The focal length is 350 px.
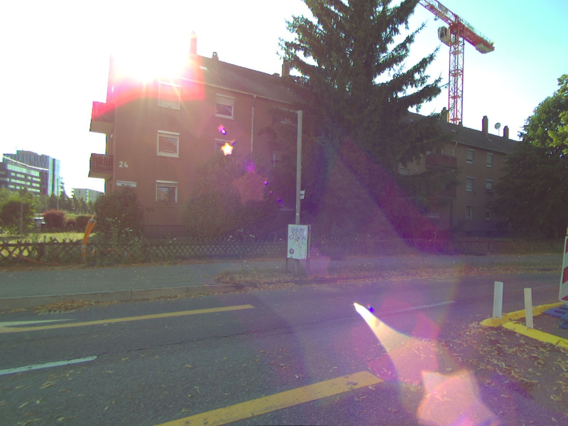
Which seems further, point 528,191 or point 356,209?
point 528,191

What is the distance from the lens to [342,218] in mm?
17973

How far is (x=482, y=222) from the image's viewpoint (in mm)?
36843

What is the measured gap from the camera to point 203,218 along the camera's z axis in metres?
16.8

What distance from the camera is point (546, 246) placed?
17838 mm

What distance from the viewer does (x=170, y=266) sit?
9.41 metres

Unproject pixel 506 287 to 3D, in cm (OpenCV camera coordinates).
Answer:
(506, 163, 782)

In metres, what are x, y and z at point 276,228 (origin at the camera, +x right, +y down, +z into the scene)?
(-0.40, 0.78, 18.39)

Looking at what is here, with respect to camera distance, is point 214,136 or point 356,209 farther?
point 214,136

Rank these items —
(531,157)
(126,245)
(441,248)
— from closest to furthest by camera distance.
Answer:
(126,245) < (441,248) < (531,157)

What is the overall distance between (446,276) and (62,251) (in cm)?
1023

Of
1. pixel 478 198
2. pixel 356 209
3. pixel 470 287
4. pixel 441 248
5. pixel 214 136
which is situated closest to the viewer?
pixel 470 287

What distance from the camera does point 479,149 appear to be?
3657 centimetres

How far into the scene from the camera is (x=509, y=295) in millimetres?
6871

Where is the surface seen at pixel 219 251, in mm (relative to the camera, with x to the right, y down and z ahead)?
(-2321, 1329, 12690)

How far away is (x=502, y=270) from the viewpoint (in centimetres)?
1068

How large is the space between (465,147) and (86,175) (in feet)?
111

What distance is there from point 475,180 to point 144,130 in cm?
3238

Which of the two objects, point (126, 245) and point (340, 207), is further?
point (340, 207)

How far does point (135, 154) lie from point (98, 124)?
3.67m

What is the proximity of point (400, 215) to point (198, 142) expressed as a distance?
12696 millimetres

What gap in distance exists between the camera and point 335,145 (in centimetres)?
1542

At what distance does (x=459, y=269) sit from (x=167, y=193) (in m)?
16.4
